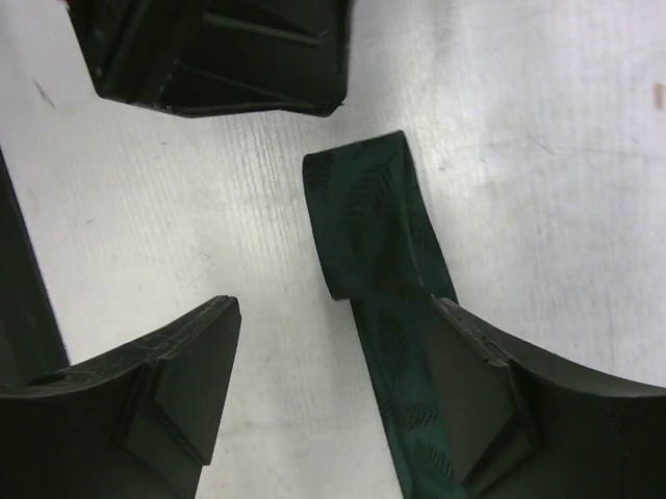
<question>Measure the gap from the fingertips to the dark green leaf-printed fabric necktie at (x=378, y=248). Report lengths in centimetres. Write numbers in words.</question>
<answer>seven centimetres</answer>
